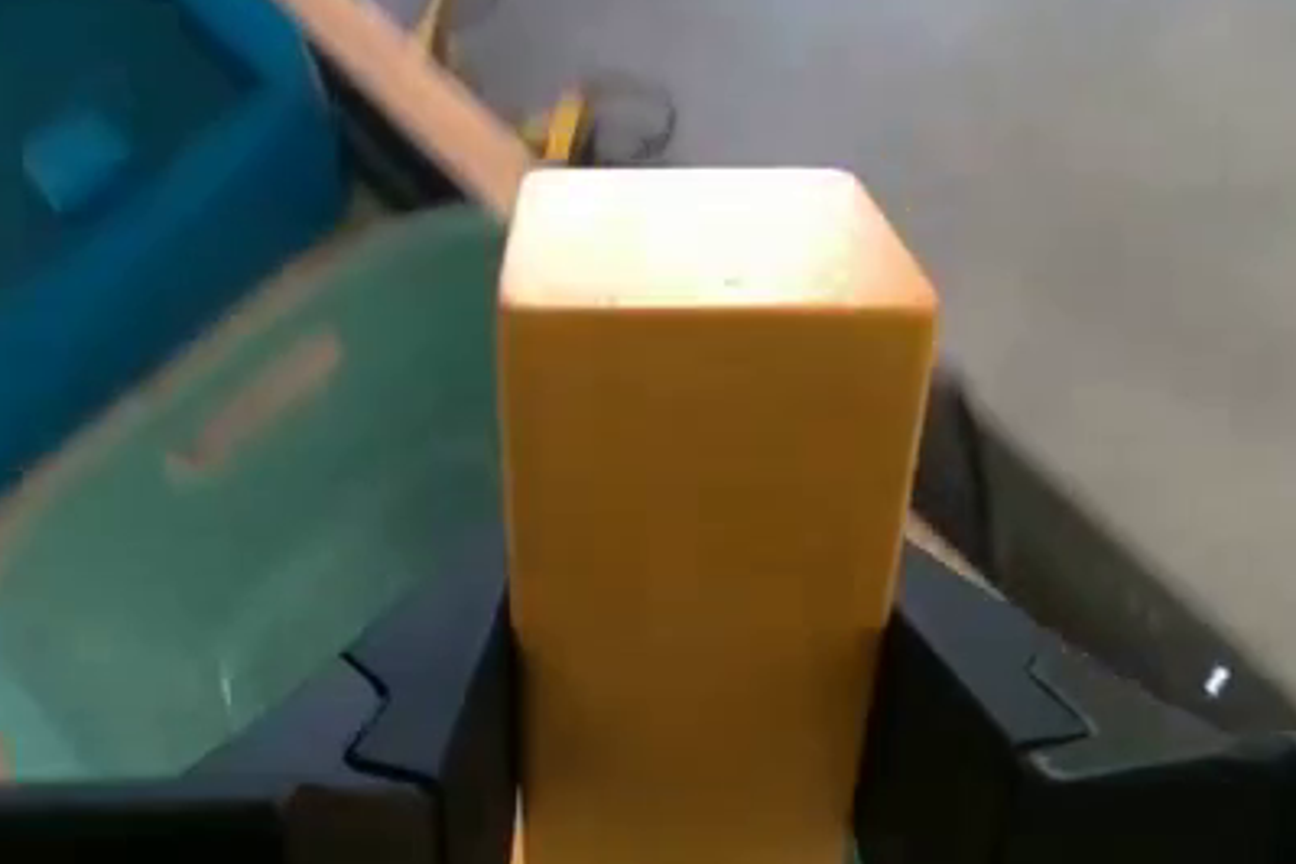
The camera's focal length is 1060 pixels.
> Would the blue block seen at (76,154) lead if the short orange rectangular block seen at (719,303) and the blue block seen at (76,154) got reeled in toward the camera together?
no
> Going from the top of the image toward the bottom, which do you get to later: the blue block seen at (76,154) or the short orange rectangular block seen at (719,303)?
the short orange rectangular block
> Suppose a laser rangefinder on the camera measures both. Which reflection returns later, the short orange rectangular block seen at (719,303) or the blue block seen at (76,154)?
the blue block
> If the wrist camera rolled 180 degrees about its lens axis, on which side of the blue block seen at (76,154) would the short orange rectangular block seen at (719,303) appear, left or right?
left
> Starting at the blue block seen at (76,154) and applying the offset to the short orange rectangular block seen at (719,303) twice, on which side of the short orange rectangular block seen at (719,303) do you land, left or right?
right
